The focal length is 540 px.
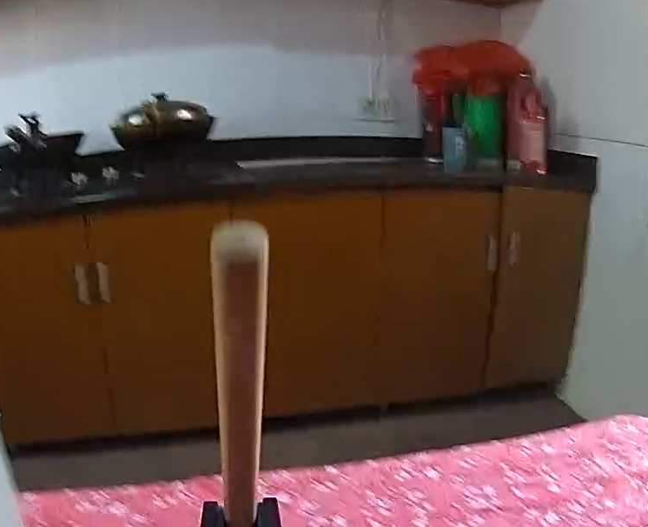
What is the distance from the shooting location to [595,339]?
5.536ft

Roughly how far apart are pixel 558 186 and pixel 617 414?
2.483 feet

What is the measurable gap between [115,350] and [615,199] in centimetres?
161.4

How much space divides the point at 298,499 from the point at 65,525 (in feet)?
0.607

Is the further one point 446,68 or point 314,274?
point 446,68

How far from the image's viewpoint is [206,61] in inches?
71.99

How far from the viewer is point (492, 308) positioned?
1675 millimetres

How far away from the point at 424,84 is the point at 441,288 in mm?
822

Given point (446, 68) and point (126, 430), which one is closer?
point (126, 430)

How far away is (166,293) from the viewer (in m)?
1.402

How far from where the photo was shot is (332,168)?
1663 millimetres

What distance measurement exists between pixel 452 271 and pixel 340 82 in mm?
856

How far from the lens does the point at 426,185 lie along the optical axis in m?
1.523

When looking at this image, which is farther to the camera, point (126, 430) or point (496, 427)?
point (496, 427)

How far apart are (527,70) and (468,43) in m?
0.247

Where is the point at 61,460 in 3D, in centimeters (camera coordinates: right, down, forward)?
(-79.3, 57.6, 140.4)

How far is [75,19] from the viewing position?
166.5cm

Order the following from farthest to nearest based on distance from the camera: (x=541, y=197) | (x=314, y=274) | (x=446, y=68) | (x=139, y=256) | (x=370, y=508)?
(x=446, y=68)
(x=541, y=197)
(x=314, y=274)
(x=139, y=256)
(x=370, y=508)

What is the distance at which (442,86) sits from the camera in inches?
74.93

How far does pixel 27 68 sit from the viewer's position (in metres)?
1.654

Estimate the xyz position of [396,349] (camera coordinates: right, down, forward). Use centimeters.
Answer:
(22.4, 25.5, 162.2)

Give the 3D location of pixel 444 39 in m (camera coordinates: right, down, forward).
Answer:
(0.509, -0.931, 2.040)

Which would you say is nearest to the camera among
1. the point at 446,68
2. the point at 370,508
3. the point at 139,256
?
the point at 370,508
